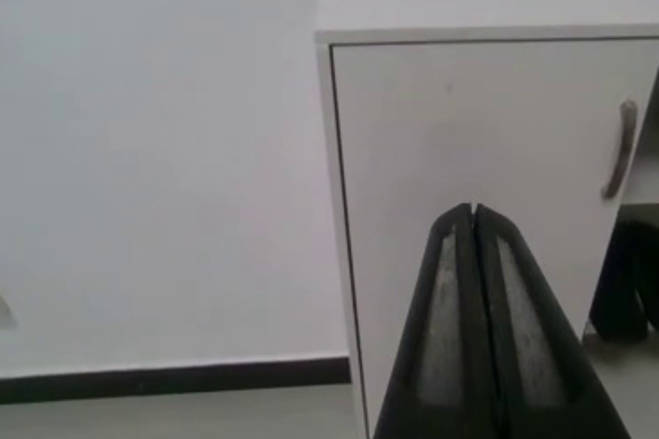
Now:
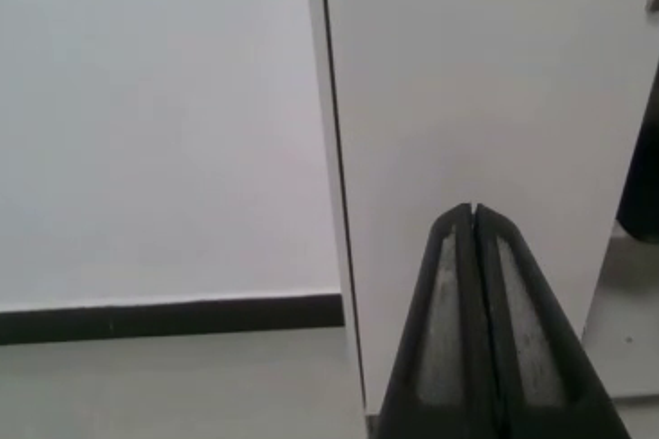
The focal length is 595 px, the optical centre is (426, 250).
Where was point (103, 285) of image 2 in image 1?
[136, 351]
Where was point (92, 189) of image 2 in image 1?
[130, 276]
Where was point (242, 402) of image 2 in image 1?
out of view
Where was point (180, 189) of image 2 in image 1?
[207, 275]
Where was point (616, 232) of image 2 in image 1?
[588, 329]
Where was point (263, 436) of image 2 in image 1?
out of view
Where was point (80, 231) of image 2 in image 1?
[117, 308]
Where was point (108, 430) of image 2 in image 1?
out of view
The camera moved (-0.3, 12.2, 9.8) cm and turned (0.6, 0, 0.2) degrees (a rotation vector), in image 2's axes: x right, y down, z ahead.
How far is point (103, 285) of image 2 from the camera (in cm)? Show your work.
In image 1: (136, 351)
Lens distortion: small
With the camera's turn undone = (136, 351) rotated by (-0.6, 0, -0.2) degrees = (136, 358)
Disparity in y = 358 − 285 = 73 px
Pixels from centre = 358 − 250 = 108 px
Depth = (focal length × move down − pixels from centre × move ahead) / disparity = (595 × 12.2 − 108 × 9.8) / 73 = (7259 − 1058.4) / 73 = 6200.6 / 73 = 84.9 cm
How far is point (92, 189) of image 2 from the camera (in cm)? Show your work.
In image 1: (130, 276)
Lens distortion: small
With the camera's turn undone = (130, 276) rotated by (-0.6, 0, -0.2) degrees = (130, 283)
Disparity in y = 283 − 189 = 94 px
Pixels from centre = 283 − 250 = 33 px
Depth = (focal length × move down − pixels from centre × move ahead) / disparity = (595 × 12.2 − 33 × 9.8) / 94 = (7259 − 323.4) / 94 = 6935.6 / 94 = 73.8 cm
